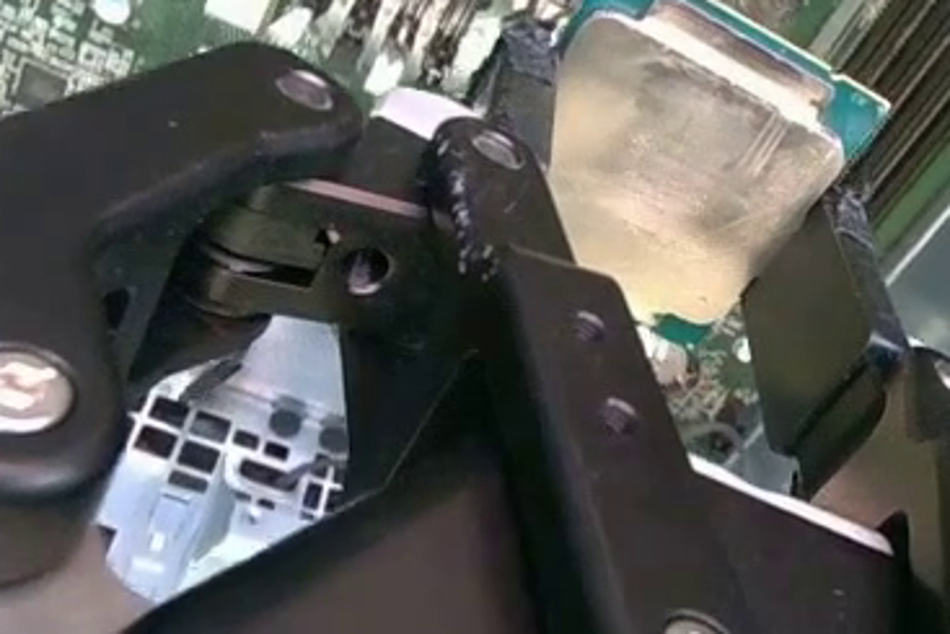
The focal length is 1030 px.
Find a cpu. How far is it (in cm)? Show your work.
Position in the image: (702, 133)
Edge pixels: (558, 79), (792, 227)
Apparent size = √((792 − 558)² + (227 − 79)²) = 277 px
Real size ≈ 4.0 cm
Depth = focal length × real size / apparent size = 1030 × 4.0 / 277 = 14.9 cm
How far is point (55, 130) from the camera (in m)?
0.081
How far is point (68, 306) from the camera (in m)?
0.067
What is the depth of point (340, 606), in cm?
6.3
